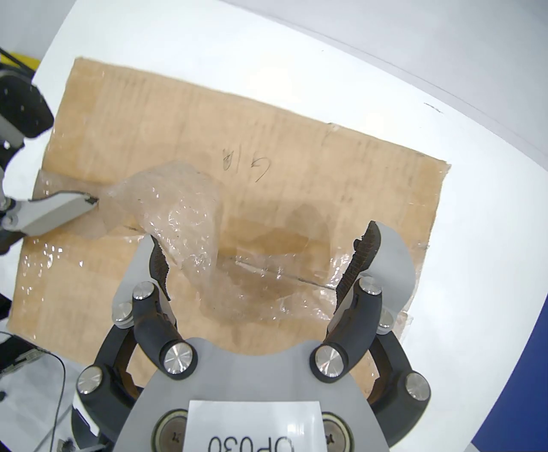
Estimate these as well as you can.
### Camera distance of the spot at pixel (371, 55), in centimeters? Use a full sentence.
From the lens, the spot at pixel (371, 55) is about 94.8 cm away.

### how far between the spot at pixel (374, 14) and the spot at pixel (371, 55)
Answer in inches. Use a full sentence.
Measured point to point, the spot at pixel (374, 14) and the spot at pixel (371, 55) are 9.5 in apart.

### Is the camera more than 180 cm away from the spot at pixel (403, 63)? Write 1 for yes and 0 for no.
0

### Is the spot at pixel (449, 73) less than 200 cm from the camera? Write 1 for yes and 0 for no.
1

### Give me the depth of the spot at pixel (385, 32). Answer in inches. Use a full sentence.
Measured from the camera, the spot at pixel (385, 32) is 37.3 in away.

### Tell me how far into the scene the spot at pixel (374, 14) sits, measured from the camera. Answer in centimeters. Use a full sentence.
The spot at pixel (374, 14) appears at a camera distance of 94.4 cm.

